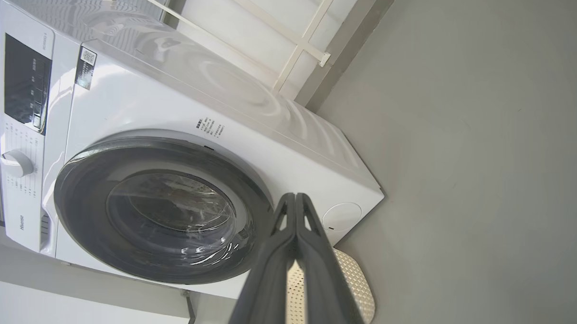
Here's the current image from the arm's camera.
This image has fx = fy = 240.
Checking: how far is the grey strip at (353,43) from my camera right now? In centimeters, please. Somewhere near 99.7 cm.
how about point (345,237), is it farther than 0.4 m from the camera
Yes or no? yes
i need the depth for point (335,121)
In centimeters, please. Looks like 97.5 cm.
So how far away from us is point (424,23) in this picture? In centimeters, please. 72.2 cm or so.
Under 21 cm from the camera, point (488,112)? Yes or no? no
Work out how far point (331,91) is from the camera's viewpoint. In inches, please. Estimated at 44.0 in.
